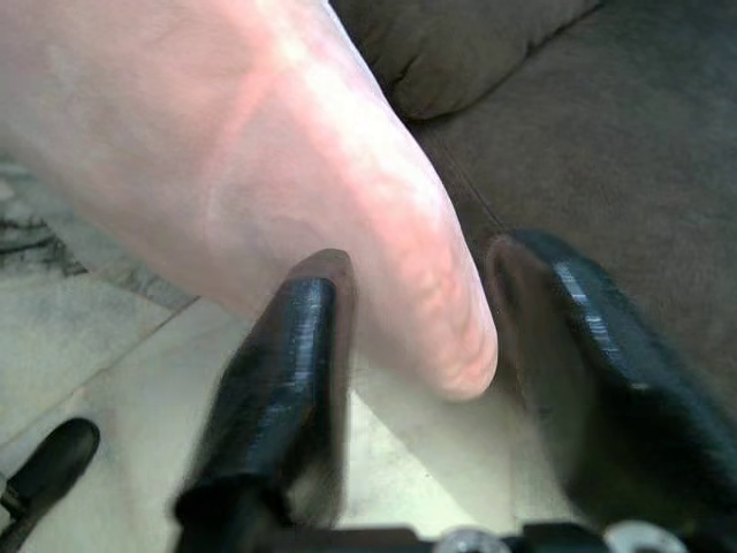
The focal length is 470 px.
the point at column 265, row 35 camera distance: 123 mm.
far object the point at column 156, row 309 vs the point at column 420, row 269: The point at column 156, row 309.
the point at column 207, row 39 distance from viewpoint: 125 mm.
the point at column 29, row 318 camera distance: 696 mm.
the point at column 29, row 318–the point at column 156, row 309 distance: 182 mm.
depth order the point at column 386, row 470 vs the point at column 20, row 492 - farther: The point at column 386, row 470.
